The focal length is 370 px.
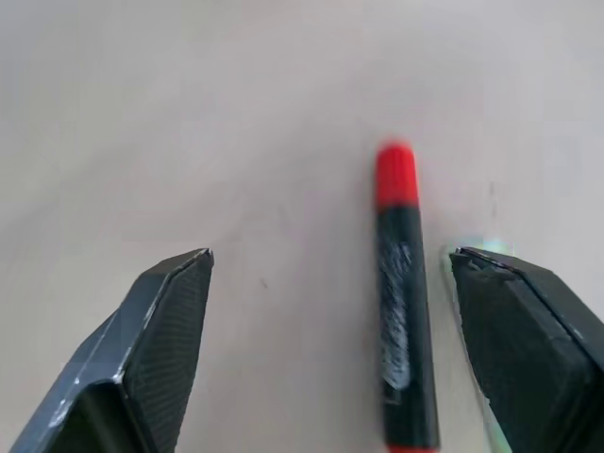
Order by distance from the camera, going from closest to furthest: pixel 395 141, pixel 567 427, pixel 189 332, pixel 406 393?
pixel 567 427 < pixel 189 332 < pixel 406 393 < pixel 395 141

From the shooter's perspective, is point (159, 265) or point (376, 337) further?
point (376, 337)

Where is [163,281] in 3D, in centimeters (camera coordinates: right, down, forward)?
(-2.6, 1.1, 7.2)

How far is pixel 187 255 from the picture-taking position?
0.093 metres

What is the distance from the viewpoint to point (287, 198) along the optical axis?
142mm

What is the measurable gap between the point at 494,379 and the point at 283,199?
0.299 ft

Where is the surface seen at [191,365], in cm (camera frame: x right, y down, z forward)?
(-2.3, 3.0, 8.1)

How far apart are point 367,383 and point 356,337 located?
15 mm

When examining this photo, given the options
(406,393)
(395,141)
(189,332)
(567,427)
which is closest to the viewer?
(567,427)

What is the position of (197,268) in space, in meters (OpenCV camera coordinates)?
(-0.024, 0.010, 0.088)

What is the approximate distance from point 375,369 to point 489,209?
0.078 meters

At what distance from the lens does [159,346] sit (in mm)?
65

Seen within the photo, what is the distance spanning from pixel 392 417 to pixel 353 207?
0.239ft

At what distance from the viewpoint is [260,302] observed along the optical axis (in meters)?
0.122

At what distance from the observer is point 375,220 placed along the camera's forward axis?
0.142 meters

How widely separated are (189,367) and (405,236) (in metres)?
0.085

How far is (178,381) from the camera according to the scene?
73 millimetres

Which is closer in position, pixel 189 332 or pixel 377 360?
pixel 189 332

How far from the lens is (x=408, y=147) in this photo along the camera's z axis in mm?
156

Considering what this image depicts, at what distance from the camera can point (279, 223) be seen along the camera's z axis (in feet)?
0.452

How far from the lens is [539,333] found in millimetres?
62

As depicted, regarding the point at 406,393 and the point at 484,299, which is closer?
the point at 484,299

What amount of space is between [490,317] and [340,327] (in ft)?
0.183
